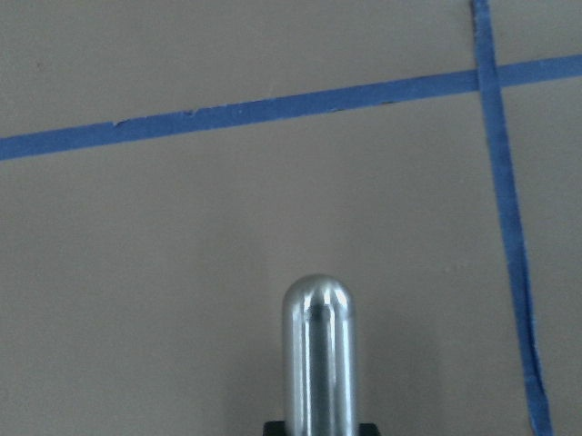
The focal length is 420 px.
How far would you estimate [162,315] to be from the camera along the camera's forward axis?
185mm

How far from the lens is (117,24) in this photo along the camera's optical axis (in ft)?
0.615

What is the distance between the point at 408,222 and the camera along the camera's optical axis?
0.627 ft

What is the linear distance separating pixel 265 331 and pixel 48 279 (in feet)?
0.321

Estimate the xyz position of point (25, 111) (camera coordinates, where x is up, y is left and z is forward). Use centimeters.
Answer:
(4.8, 11.7, 18.5)

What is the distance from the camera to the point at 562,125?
0.195 metres

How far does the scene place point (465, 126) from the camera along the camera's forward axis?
0.633 ft

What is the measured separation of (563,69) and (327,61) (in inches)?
4.33

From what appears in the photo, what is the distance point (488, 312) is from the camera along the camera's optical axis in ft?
0.629

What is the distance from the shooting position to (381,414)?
0.619ft

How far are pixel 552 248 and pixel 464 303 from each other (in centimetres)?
4.8

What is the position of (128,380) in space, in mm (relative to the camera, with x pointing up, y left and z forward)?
(-70, 71, 185)

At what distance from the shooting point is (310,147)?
7.48 inches

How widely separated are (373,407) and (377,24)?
173 millimetres

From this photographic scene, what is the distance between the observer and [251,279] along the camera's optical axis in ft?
0.613

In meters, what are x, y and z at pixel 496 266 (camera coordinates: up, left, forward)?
(-0.021, -0.093, 0.192)

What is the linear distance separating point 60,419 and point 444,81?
0.746ft

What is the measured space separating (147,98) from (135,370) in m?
0.120
